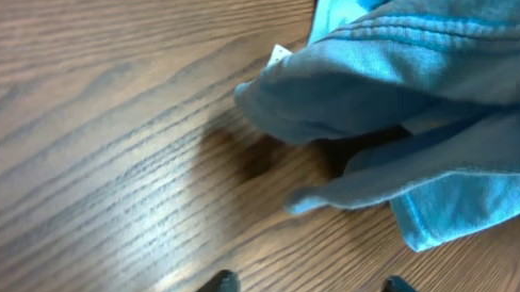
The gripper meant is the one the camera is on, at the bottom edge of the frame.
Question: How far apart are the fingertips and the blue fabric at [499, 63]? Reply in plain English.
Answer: From the end effector fingertips to the blue fabric at [499, 63] it is 7.9 cm.

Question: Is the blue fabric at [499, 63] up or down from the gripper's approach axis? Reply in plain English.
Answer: In gripper coordinates, pointing straight at the blue fabric at [499, 63] requires the gripper to move up.

